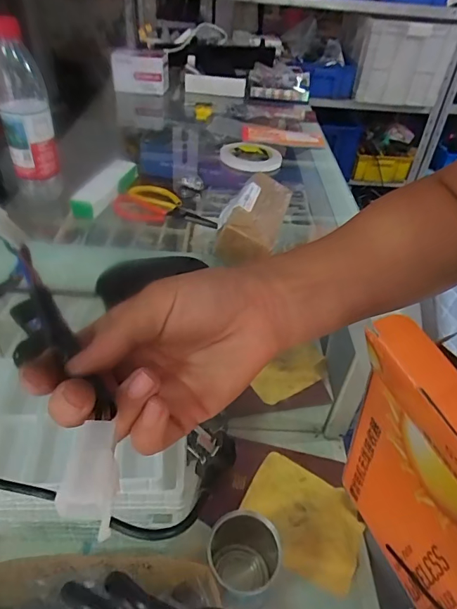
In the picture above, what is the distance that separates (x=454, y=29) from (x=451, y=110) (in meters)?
0.346

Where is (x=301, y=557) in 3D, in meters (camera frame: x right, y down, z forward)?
(0.098, 0.336, 0.558)

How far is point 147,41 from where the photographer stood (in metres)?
1.156

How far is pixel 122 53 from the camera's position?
3.457 ft

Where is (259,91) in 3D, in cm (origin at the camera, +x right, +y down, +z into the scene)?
(7.9, -53.7, 106.1)

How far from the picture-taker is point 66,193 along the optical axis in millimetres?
1094

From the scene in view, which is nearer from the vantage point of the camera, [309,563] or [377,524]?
[377,524]

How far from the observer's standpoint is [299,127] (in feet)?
3.443

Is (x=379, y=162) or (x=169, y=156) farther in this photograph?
(x=379, y=162)

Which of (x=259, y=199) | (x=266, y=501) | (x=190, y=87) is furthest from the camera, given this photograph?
(x=190, y=87)

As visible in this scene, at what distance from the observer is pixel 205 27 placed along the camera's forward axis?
108.3 cm

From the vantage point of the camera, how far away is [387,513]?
10.46 inches

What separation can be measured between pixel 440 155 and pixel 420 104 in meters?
0.376

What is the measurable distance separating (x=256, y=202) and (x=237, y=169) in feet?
0.897

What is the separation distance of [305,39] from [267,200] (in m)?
1.790

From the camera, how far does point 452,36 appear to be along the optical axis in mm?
1733

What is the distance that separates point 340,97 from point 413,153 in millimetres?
510

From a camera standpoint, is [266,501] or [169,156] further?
[169,156]

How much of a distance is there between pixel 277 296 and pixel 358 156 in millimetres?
2047

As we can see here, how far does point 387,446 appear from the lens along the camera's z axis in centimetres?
24.0

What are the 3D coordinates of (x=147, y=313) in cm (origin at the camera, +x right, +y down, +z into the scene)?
(-3.6, 0.4, 18.7)

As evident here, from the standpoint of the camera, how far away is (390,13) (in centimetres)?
170.4

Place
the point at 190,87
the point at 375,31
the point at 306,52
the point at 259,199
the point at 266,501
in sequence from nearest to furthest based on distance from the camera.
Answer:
the point at 259,199 < the point at 266,501 < the point at 190,87 < the point at 375,31 < the point at 306,52
